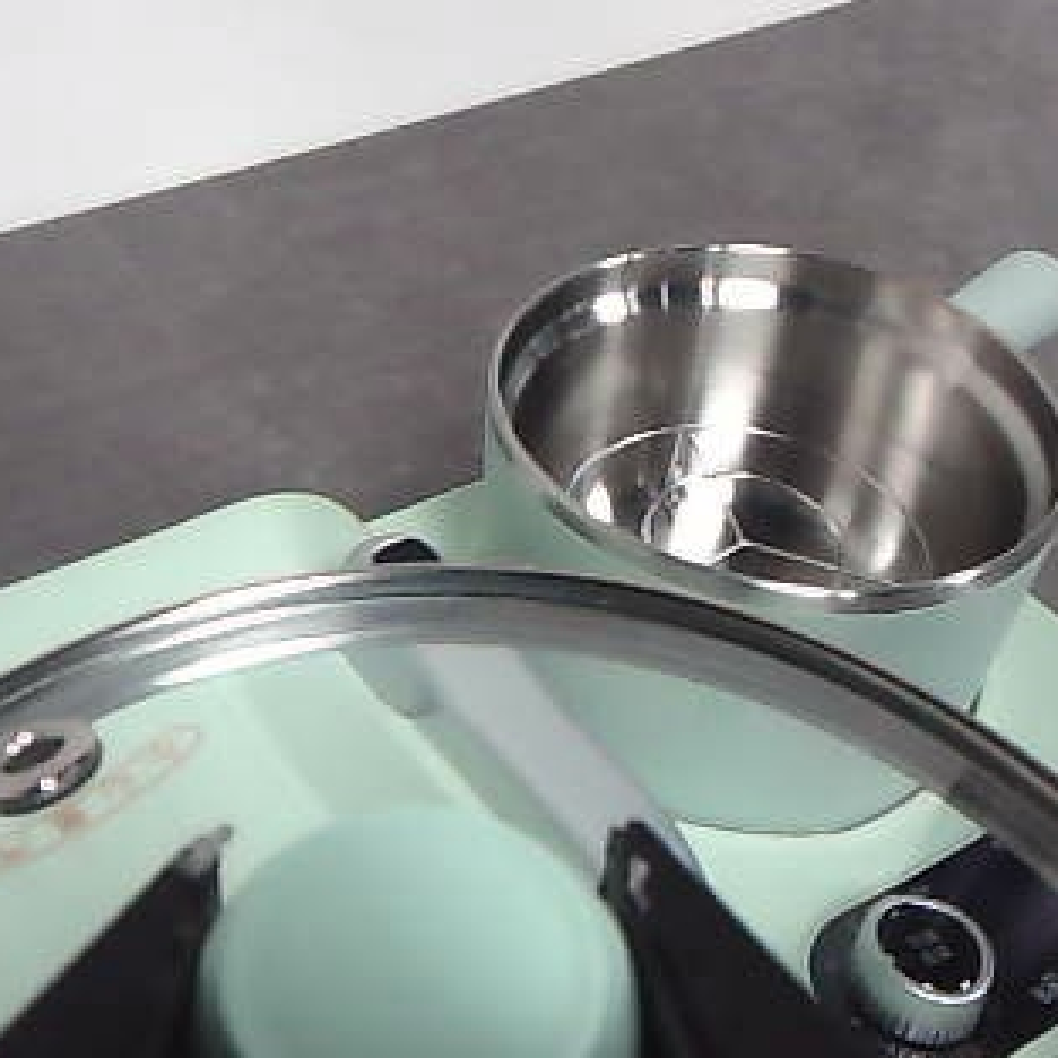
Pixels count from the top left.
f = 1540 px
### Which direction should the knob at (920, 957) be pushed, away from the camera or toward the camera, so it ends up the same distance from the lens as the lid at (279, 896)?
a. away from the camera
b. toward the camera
b

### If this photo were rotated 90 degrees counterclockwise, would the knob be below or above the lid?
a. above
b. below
a

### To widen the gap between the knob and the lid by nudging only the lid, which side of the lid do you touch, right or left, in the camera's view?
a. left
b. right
b

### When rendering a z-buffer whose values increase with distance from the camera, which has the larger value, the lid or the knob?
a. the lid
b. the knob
b

